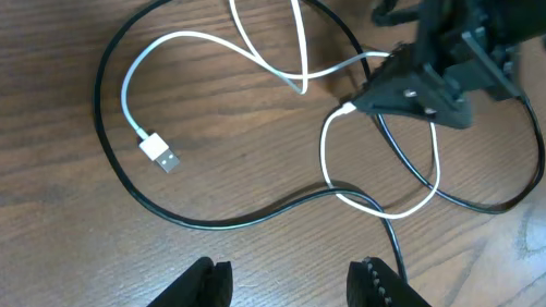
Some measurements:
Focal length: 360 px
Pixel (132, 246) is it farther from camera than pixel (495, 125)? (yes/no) No.
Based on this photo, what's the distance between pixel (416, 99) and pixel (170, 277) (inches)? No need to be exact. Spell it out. Eight inches.
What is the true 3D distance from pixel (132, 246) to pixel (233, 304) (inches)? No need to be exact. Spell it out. Three inches.
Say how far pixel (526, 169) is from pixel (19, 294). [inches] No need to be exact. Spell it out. Eighteen inches.
